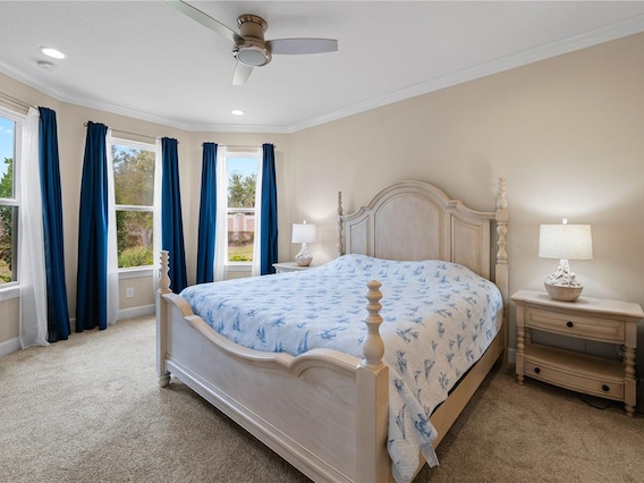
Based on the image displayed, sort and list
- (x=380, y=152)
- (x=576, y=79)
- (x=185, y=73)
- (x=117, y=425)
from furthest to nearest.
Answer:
(x=380, y=152), (x=185, y=73), (x=576, y=79), (x=117, y=425)

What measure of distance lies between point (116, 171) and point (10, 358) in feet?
7.49

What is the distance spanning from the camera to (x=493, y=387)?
237cm

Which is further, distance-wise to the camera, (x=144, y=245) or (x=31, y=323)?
(x=144, y=245)

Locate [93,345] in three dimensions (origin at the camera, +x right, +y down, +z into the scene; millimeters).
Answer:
(-2292, 1043, 3338)

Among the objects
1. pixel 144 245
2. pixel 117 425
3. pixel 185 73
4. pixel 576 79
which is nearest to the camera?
pixel 117 425

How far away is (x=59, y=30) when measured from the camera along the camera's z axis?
8.12 ft

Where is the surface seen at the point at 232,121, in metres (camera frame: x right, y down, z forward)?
(-1.24, -1.68, 4.60)

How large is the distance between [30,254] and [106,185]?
3.54ft

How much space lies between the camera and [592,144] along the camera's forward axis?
7.91 feet

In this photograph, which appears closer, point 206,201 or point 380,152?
point 380,152

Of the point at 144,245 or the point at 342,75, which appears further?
the point at 144,245

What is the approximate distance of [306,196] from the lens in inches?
182

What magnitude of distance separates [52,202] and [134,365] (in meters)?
1.91

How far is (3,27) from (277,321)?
2.98m

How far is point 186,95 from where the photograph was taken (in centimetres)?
367

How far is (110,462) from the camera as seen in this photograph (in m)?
1.71

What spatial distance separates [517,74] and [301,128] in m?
2.74

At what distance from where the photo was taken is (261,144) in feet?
15.7

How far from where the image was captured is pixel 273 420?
162 cm

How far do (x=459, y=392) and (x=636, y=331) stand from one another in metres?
1.35

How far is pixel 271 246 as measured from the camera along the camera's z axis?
4.72 metres

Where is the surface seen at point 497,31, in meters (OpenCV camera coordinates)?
(1.31, -1.57, 2.38)
